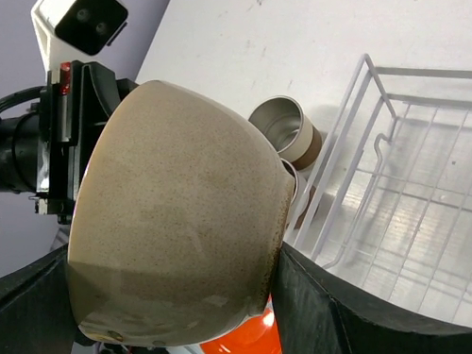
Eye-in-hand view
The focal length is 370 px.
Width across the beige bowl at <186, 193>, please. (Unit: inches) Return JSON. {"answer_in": 2.7}
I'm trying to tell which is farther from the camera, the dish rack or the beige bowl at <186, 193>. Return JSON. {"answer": "dish rack"}
